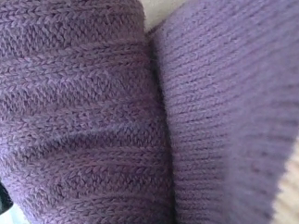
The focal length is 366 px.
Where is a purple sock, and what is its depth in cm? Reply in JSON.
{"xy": [65, 122], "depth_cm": 8.1}
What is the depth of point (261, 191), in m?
0.06
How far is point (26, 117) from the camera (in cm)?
8.1
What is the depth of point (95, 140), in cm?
8.2
